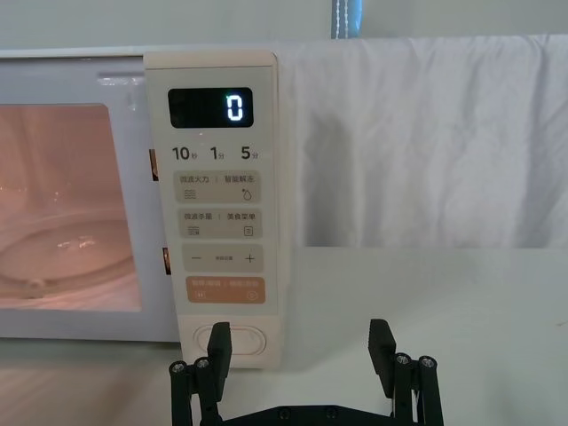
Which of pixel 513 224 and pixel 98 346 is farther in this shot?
pixel 513 224

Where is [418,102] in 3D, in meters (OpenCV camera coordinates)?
(0.210, -0.175, 0.540)

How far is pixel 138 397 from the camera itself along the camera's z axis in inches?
10.77

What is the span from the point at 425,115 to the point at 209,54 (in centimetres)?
43.3

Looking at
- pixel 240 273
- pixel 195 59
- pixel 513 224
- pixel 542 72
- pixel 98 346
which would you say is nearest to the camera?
pixel 195 59

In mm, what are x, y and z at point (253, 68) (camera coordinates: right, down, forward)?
(-18, -88, 209)

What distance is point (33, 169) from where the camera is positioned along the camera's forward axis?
525 millimetres

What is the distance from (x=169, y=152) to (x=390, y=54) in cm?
42.5

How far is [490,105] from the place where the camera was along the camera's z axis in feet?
1.756

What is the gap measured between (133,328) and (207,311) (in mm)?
91

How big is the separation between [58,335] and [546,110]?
70.1 centimetres

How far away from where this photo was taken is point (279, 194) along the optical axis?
0.786ft

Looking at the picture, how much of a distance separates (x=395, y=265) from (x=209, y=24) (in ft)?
2.002

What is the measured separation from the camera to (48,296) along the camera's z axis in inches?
12.93

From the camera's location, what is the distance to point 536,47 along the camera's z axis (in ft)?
1.662

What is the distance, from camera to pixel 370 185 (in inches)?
23.08

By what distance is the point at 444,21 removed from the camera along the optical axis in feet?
2.270

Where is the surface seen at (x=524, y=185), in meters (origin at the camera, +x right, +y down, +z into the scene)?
(0.397, -0.048, 0.572)

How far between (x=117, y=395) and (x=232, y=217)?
0.175 meters

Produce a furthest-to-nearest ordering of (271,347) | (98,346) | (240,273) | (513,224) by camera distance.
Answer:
(513,224) → (98,346) → (271,347) → (240,273)

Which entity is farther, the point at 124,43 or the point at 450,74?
the point at 124,43

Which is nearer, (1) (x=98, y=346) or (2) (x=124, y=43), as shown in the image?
(1) (x=98, y=346)

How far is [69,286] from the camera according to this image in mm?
344
